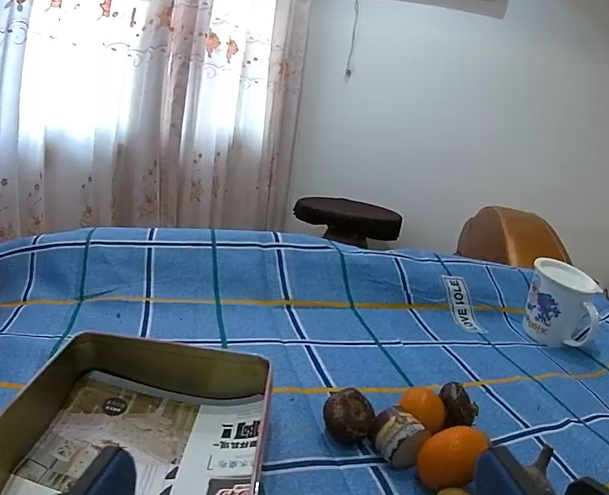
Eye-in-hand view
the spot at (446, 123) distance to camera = 240 centimeters
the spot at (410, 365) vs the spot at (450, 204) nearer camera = the spot at (410, 365)
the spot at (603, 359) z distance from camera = 42 centimeters
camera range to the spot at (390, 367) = 36 centimeters
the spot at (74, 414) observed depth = 23 centimeters
